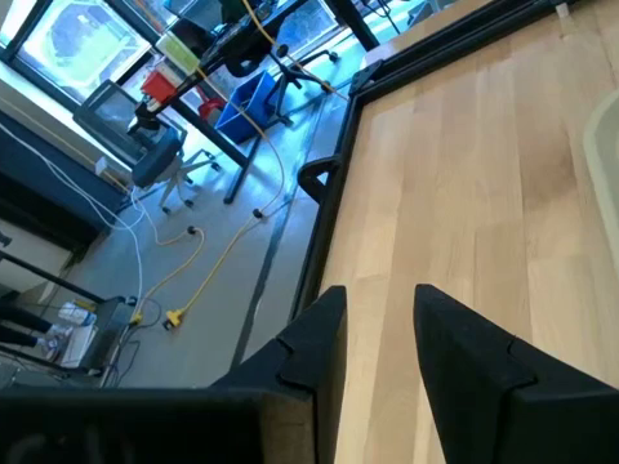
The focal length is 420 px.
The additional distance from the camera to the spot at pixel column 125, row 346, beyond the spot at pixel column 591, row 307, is 7.8 ft.
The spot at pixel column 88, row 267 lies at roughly 13.7 ft from the camera.
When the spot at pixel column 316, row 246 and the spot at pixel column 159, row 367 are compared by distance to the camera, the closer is the spot at pixel column 316, row 246.
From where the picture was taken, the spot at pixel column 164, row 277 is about 9.5 ft away.
